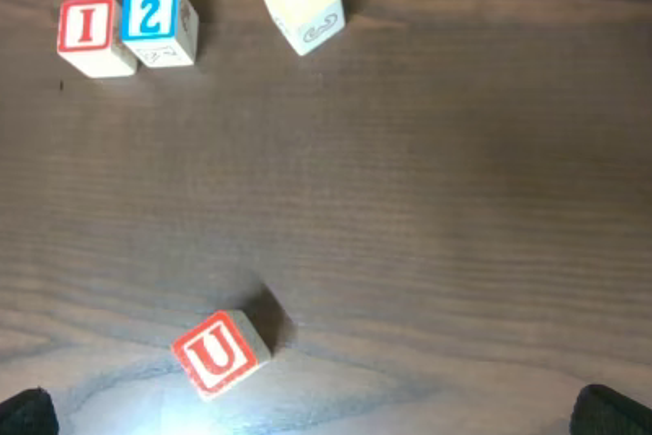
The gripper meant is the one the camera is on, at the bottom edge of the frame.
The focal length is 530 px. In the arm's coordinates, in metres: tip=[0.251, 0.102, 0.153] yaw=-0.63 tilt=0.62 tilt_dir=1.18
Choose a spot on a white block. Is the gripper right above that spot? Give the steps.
White block: at (92, 49)
Going straight down, the gripper lands at: (364, 366)
Error right in the image ≈ -0.135 m
Error up in the image ≈ 0.156 m
Image right, in the arm's axes = (cos(yaw), sin(yaw)) = (cos(-0.63), sin(-0.63)) = (0.808, -0.589)
Image up, in the arm's axes = (-sin(yaw), cos(yaw)) = (0.589, 0.808)
Move = error right * image right + error up * image up = -0.135 * (0.808, -0.589) + 0.156 * (0.589, 0.808) = (-0.017, 0.206) m
Target = tip + move = (0.251, 0.102) + (-0.017, 0.206) = (0.234, 0.308) m
Distance to move = sqrt((-0.017)^2 + 0.206^2) = 0.207 m
Lined up (within 0.02 m)? 0.207 >= 0.02, so no
